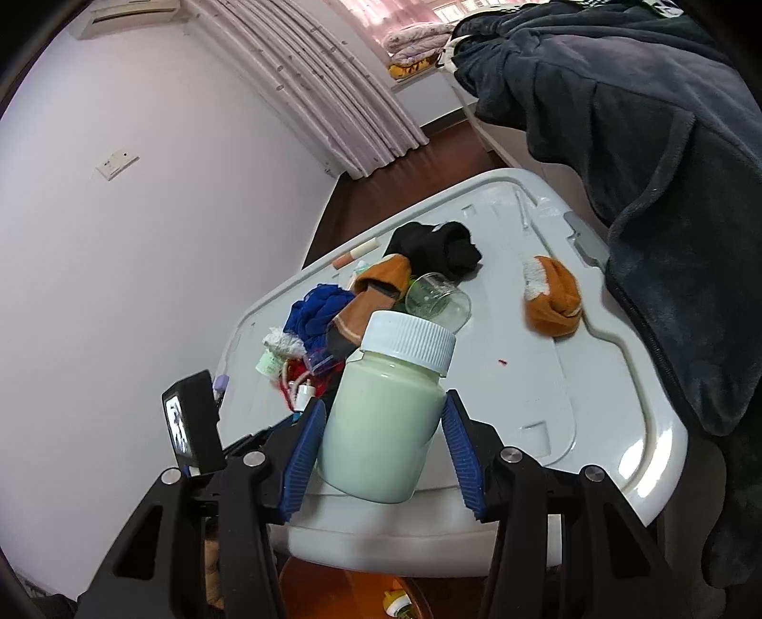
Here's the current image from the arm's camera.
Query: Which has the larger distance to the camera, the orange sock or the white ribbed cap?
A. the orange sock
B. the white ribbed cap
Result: A.
